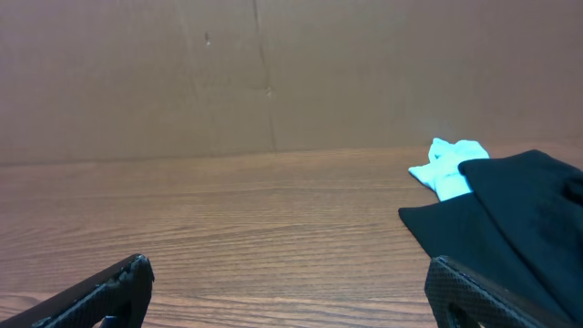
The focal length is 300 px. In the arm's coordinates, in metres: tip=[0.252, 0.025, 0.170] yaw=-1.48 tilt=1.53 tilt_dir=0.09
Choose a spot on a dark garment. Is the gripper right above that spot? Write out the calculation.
Dark garment: at (506, 228)
Where the gripper would land: below the picture
Error right in the picture ≈ 0.232 m
Error up in the picture ≈ 0.197 m
Picture right, in the arm's axes = (cos(yaw), sin(yaw)) = (cos(-1.48), sin(-1.48)) = (0.091, -0.996)
Picture up, in the arm's axes = (-sin(yaw), cos(yaw)) = (0.996, 0.091)
Move = error right × picture right + error up × picture up = 0.232 × (0.091, -0.996) + 0.197 × (0.996, 0.091) = (0.217, -0.213) m
New position = tip + move = (0.252, 0.025) + (0.217, -0.213) = (0.469, -0.188) m
Distance to move = √(0.217² + (-0.213)²) = 0.304 m
Lined up (within 0.02 m)? 0.304 ≥ 0.02, so no
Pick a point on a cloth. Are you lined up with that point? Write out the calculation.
Cloth: at (438, 174)
Where the gripper would land: below the picture
Error right in the picture ≈ 0.219 m
Error up in the picture ≈ 0.342 m
Picture right, in the arm's axes = (cos(yaw), sin(yaw)) = (cos(-1.48), sin(-1.48)) = (0.091, -0.996)
Picture up, in the arm's axes = (-sin(yaw), cos(yaw)) = (0.996, 0.091)
Move = error right × picture right + error up × picture up = 0.219 × (0.091, -0.996) + 0.342 × (0.996, 0.091) = (0.361, -0.187) m
New position = tip + move = (0.252, 0.025) + (0.361, -0.187) = (0.613, -0.162) m
Distance to move = √(0.361² + (-0.187)²) = 0.407 m
Lined up (within 0.02 m)? 0.407 ≥ 0.02, so no
